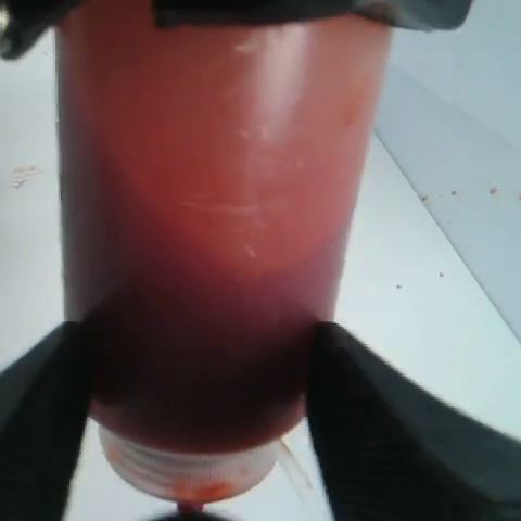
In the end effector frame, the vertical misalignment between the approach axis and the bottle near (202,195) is 4.9 cm up.
